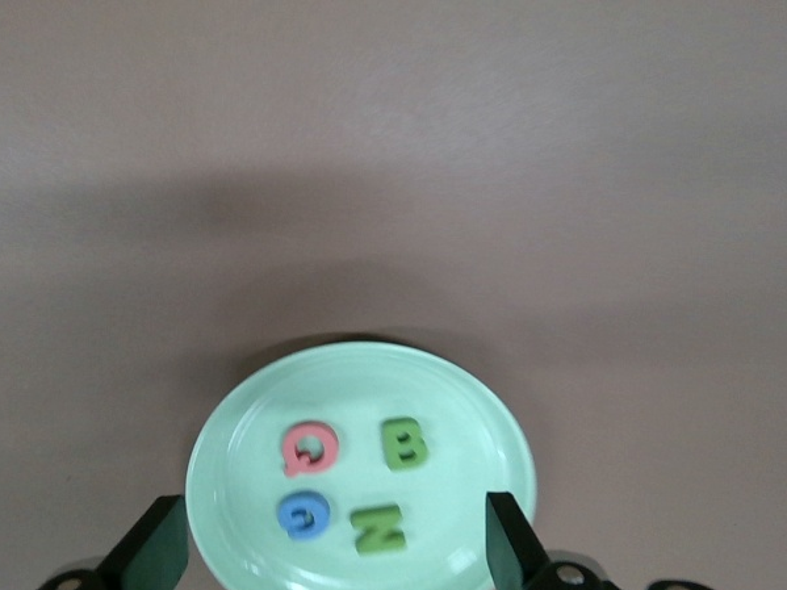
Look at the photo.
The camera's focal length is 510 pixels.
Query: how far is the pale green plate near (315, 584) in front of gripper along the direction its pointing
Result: 5.7 in
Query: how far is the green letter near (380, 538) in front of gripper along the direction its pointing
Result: 5.5 in
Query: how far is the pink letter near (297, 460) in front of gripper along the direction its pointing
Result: 5.1 in
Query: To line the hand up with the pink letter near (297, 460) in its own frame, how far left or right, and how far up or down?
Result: left by 1.2 in / down by 1.5 in
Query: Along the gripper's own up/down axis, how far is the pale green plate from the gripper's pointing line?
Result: down by 5.1 in
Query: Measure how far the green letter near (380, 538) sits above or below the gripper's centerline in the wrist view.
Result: down by 3.7 in
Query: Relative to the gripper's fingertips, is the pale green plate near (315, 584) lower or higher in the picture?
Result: lower
